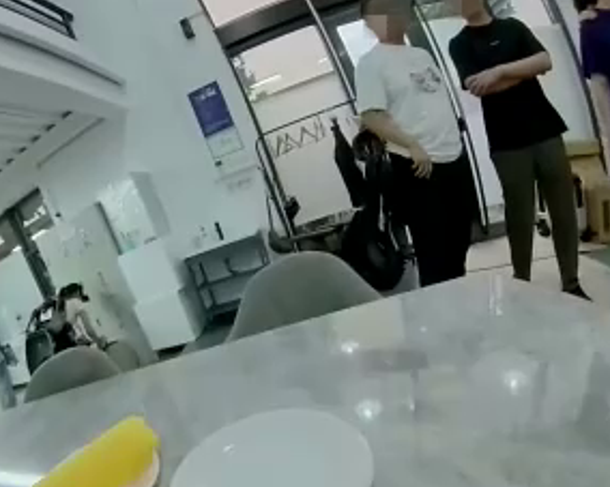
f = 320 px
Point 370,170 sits 6 feet from the camera.
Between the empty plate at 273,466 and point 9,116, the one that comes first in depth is the empty plate at 273,466.
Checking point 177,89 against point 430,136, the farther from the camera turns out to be point 177,89.
